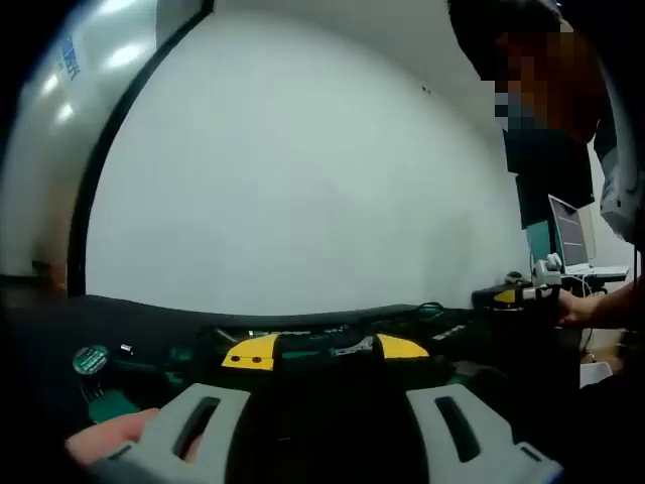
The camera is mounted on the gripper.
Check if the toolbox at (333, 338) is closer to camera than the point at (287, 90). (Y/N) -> Y.
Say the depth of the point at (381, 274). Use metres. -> It's roughly 0.820 metres from the lens.
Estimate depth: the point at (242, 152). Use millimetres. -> 620 millimetres.
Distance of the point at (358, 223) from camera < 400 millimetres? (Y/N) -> N.
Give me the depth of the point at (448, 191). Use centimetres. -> The point at (448, 191) sits about 113.7 centimetres away.
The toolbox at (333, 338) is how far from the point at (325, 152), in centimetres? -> Roughly 66.8 centimetres in a straight line.
